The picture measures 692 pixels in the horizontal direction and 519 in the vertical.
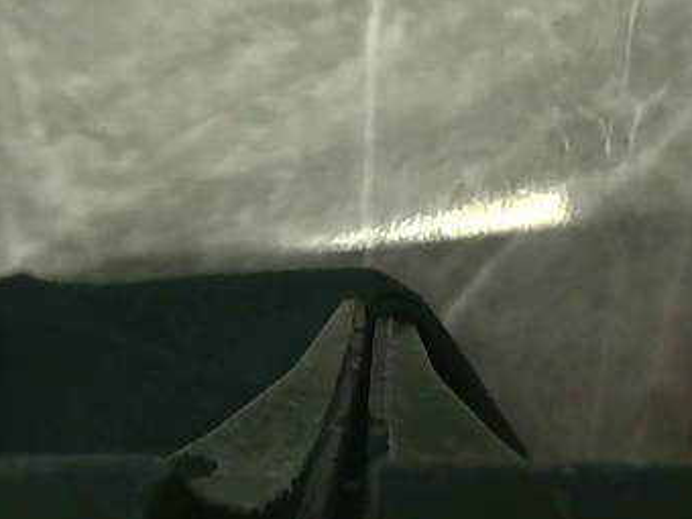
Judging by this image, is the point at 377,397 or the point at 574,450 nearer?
the point at 377,397

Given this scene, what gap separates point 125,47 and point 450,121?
158mm

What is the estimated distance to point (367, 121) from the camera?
0.297m

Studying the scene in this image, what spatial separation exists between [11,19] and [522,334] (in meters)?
0.285

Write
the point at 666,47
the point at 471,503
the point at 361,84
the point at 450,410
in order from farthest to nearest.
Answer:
1. the point at 361,84
2. the point at 666,47
3. the point at 450,410
4. the point at 471,503

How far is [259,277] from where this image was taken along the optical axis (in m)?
0.324

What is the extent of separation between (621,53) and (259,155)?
0.477 feet

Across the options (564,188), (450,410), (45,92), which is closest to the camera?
(450,410)

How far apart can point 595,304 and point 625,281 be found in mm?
13

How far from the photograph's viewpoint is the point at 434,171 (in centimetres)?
28.6

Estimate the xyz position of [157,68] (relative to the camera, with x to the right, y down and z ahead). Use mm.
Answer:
(-80, -82, 345)

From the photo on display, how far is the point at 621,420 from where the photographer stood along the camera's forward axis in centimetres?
26.0

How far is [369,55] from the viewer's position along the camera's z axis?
295 mm

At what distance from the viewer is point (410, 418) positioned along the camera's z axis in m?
0.090

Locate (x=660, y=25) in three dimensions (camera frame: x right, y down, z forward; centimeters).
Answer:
(10.0, -7.4, 24.3)

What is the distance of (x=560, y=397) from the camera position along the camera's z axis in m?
0.270

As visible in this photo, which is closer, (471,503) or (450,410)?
(471,503)

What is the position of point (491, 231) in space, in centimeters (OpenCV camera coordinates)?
(5.1, -1.0, 27.7)

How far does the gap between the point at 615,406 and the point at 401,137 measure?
4.70 inches

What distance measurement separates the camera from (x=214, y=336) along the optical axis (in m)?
0.320

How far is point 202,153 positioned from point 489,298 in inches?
5.39

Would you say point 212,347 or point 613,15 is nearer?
point 613,15

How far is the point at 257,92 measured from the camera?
0.321 meters
